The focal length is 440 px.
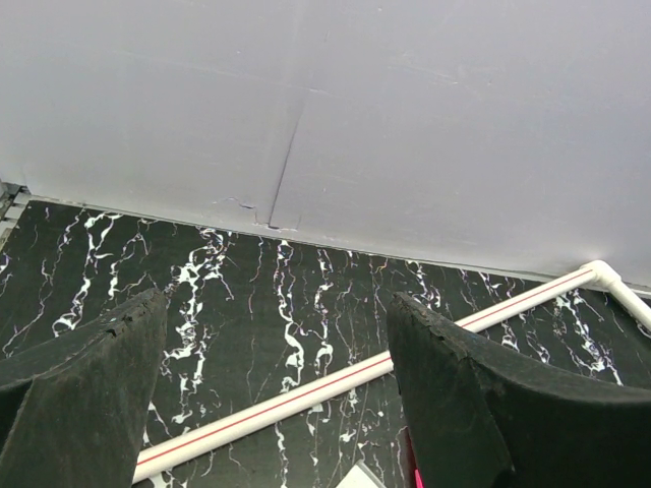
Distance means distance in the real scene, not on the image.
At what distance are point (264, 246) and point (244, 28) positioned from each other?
30.3 cm

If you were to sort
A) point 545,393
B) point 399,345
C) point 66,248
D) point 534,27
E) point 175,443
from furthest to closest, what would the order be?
point 66,248
point 534,27
point 175,443
point 399,345
point 545,393

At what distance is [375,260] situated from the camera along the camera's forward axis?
2.312 ft

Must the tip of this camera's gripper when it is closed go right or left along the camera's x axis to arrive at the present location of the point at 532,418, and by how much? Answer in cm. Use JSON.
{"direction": "right", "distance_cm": 4.8}

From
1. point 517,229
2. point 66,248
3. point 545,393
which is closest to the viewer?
point 545,393

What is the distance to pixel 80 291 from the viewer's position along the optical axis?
0.522m

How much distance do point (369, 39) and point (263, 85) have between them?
0.130 meters

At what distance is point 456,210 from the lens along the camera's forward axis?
688mm

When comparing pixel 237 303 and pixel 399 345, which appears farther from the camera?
pixel 237 303

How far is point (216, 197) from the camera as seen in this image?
2.091 ft

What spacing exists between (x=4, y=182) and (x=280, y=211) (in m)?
0.406

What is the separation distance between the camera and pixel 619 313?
0.778 metres

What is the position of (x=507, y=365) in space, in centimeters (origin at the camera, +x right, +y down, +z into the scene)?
(3.4, 2.3, 8.7)

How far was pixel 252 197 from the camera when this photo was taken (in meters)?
0.643

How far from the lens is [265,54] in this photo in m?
0.493

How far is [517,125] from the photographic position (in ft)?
1.923

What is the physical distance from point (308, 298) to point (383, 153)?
0.223 meters

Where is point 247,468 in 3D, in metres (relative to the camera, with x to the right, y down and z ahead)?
(-0.082, 0.236, 0.452)

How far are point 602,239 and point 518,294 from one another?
16.6 cm

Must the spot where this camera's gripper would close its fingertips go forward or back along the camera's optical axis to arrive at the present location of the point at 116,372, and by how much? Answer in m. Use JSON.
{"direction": "back", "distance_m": 0.048}

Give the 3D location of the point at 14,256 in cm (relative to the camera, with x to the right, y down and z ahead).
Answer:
(-40.0, 1.6, 52.5)

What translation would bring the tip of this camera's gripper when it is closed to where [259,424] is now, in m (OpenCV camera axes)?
(-0.054, 0.176, 0.320)

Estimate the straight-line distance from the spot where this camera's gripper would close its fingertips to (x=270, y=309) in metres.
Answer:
0.449

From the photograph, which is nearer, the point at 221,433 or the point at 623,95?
the point at 221,433

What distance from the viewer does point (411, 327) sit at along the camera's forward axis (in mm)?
124

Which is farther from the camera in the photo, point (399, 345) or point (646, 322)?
point (646, 322)

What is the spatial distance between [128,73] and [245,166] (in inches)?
7.29
